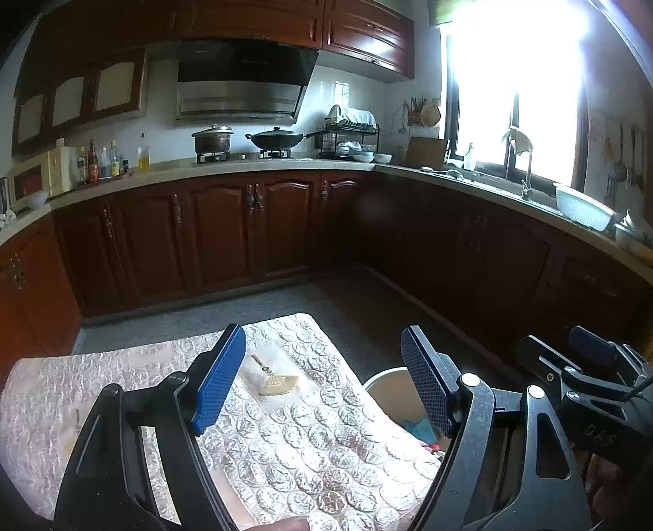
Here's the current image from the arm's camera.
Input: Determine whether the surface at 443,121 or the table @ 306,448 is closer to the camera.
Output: the table @ 306,448
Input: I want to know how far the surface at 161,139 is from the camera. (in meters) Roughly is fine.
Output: approximately 1.27 m
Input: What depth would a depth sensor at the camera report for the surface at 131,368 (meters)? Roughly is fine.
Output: approximately 0.34 m
